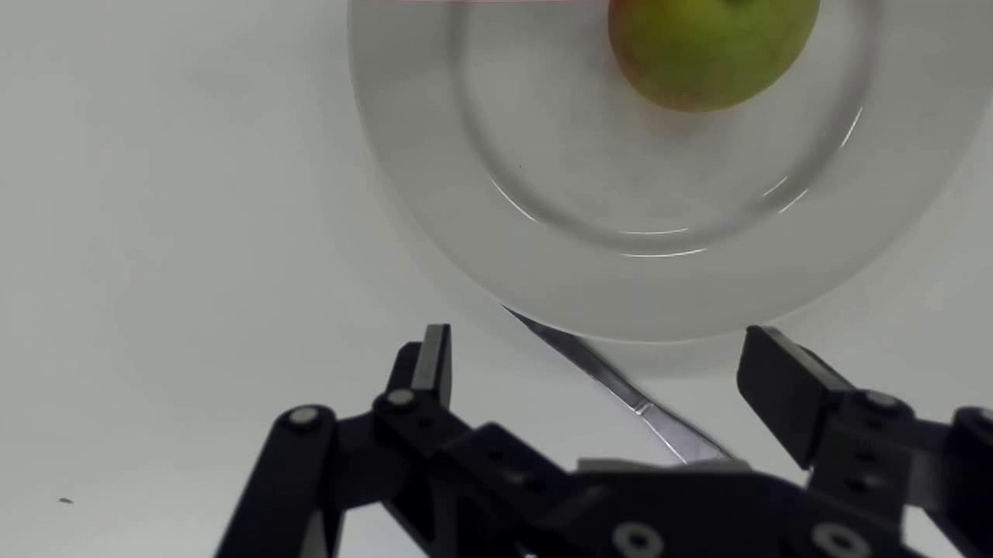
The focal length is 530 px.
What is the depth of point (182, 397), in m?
0.276
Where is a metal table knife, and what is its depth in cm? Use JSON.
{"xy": [694, 448], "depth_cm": 26.1}
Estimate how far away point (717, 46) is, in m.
0.166
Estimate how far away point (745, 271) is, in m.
0.230
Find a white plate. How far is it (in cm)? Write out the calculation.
Location: (649, 223)
Endpoints: (385, 170), (949, 170)
Span in pixels = 949 - 385 = 564 px
Actual span ≈ 23.0 cm
Distance = focal length * actual span / span in pixels = 530 * 23.0 / 564 = 21.6 cm
